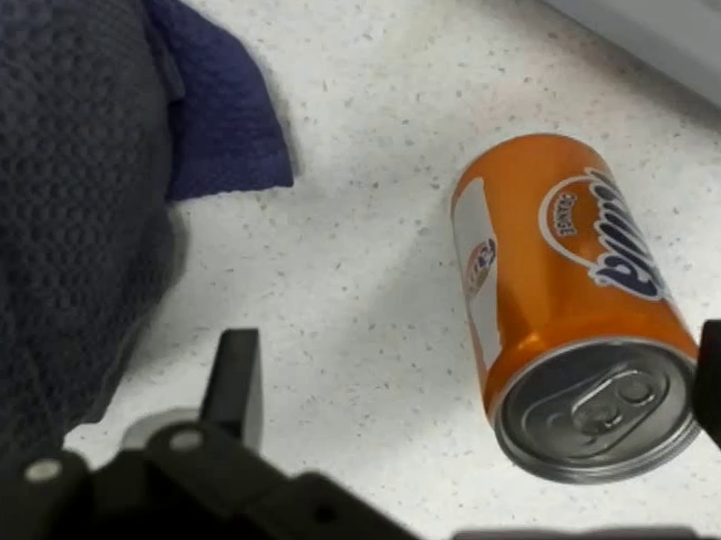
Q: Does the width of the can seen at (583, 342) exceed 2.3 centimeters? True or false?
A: True.
